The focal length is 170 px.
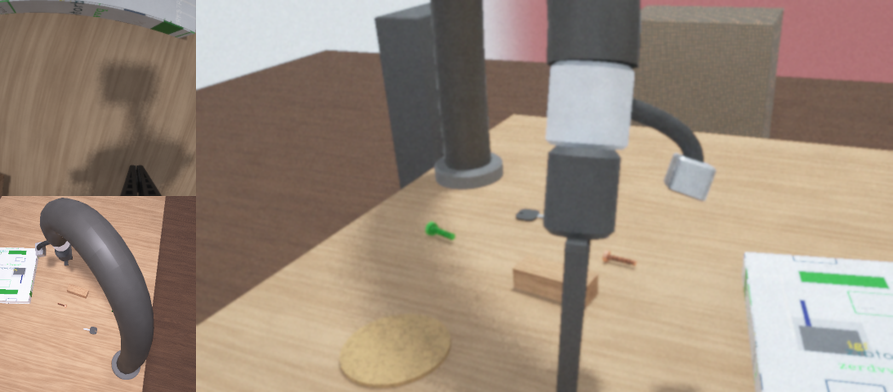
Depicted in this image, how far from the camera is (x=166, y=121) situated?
15.5cm

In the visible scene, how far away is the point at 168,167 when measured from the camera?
0.525 ft

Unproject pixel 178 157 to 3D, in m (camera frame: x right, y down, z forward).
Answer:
(0.085, 0.060, 0.161)

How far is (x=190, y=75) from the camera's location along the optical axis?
15.6 centimetres

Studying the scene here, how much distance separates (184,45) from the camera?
0.152 meters

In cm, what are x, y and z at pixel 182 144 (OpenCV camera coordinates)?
(8.8, 4.6, 16.1)

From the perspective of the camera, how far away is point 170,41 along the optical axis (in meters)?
0.149

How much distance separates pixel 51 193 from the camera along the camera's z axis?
0.455ft

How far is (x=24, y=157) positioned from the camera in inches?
5.22

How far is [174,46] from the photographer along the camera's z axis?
0.493 feet

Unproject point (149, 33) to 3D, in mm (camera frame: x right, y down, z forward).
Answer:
(43, -59, 145)

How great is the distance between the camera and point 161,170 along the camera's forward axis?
0.159 metres
